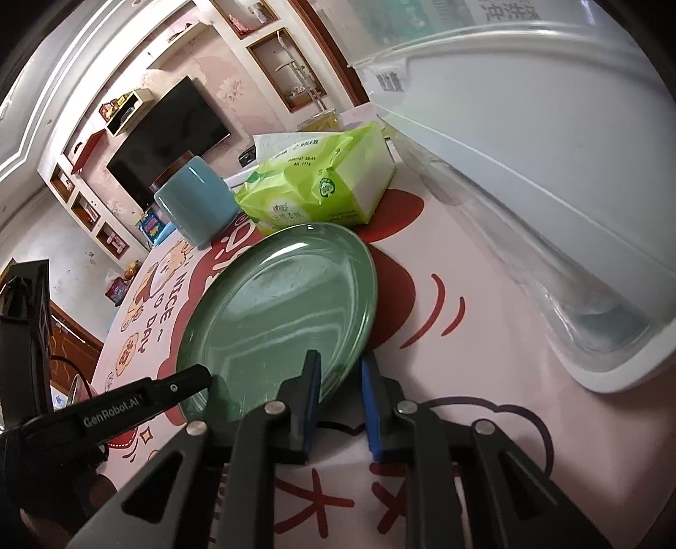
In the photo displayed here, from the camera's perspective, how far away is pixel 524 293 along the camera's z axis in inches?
4.16

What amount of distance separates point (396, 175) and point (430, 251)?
4.62 inches

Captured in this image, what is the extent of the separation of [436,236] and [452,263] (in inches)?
1.06

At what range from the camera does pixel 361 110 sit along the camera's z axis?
50.2 cm

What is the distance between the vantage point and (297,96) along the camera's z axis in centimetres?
136.8

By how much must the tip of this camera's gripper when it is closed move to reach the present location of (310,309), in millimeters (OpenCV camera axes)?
(-19, -25, 34)

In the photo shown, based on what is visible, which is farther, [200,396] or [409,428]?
[200,396]

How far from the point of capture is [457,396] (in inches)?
3.91

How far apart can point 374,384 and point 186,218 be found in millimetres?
365

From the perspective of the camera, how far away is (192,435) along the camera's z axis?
0.199 ft

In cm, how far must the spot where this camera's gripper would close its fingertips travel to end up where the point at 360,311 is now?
2.9

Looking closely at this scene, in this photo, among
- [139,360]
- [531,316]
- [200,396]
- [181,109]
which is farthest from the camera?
[181,109]

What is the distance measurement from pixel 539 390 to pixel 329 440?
101 mm

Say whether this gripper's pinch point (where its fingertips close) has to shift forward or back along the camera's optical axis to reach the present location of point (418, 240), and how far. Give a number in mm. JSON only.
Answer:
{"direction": "forward", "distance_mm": 39}

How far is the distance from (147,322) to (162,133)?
1929 mm

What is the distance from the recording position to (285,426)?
2.92 inches

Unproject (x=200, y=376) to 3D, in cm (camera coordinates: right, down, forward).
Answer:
(-9.7, 6.0, 15.5)

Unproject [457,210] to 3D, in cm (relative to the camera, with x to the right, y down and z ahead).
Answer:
(8.5, -5.8, 16.6)

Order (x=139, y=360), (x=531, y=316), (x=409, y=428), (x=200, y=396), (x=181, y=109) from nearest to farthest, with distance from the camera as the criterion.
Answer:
(x=409, y=428)
(x=531, y=316)
(x=200, y=396)
(x=139, y=360)
(x=181, y=109)

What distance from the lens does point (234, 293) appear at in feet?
0.713

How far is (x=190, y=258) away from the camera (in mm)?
379

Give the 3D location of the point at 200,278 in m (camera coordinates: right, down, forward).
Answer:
(-0.182, -0.016, 0.303)

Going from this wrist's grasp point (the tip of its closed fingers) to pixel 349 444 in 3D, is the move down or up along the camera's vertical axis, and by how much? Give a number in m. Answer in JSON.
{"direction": "down", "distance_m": 0.036}

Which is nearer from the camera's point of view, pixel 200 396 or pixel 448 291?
pixel 448 291

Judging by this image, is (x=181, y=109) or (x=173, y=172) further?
(x=181, y=109)

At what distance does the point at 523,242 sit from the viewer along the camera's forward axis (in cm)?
7.6

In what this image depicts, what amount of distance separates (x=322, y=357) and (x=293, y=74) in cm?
186.1
